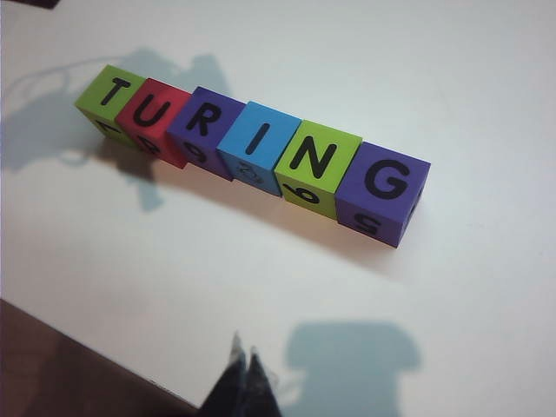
If the lime green block at (314, 164) were exchanged with the red block at (148, 115), would the lime green block at (314, 164) have to travel rightward in the camera's view? no
Suppose the picture is shown in a mirror. Does the red block at (148, 115) then appear on the right? yes
